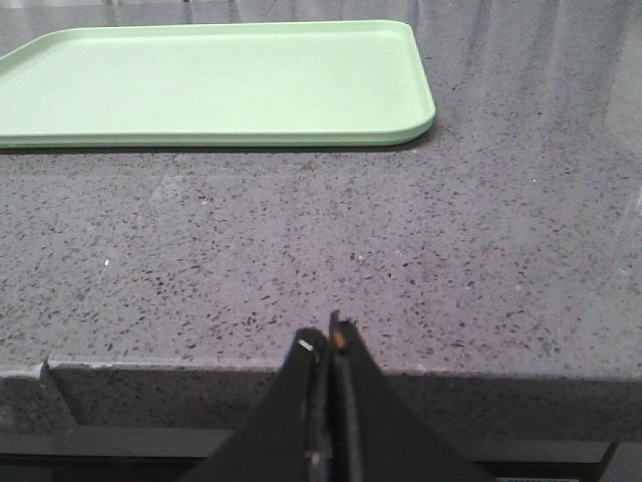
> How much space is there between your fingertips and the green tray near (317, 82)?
Looks like 318 mm.
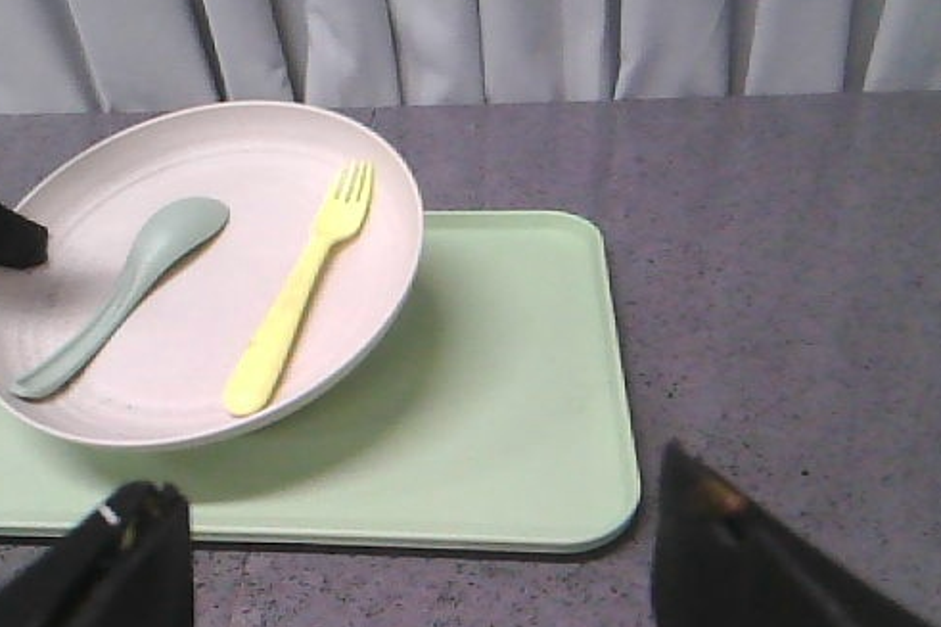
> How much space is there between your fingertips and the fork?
Looks like 386 mm.
